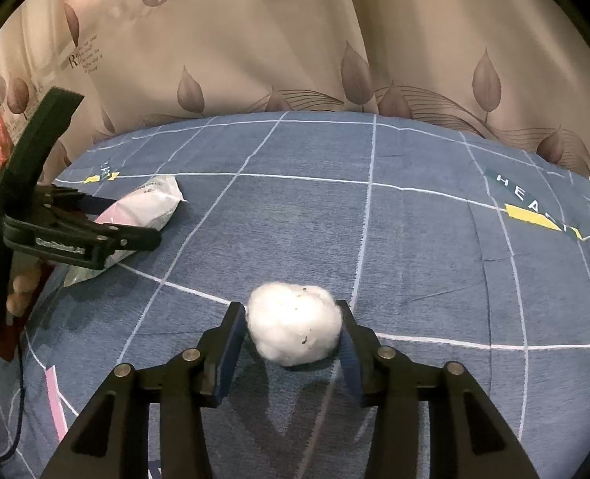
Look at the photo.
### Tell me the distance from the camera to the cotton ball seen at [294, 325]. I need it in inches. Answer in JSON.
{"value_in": 3.5}

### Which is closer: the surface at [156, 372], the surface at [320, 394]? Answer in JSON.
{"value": "surface at [156, 372]"}

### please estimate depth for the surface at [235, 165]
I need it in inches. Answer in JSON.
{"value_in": 9.3}

